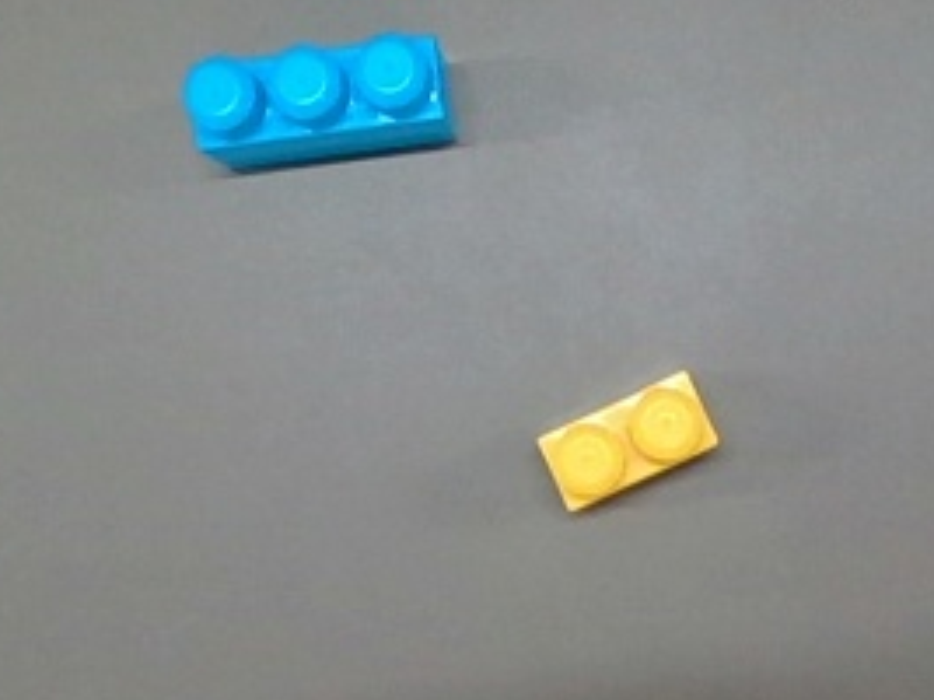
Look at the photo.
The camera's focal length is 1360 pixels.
1. Suppose a calibration error shifted a marker from the small yellow-orange plastic block at <652, 428> to the blue brick at <365, 96>. In which direction is the shift, right or left?
Left
2. A tool is carried from the small yellow-orange plastic block at <652, 428> straight over to the blue brick at <365, 96>. Does it head left or right in the picture?
Left
3. If pixel rows were numbered from the bottom of the photo upward, which of the small yellow-orange plastic block at <652, 428> or the blue brick at <365, 96> would sit on a higher-numbered row?
The blue brick
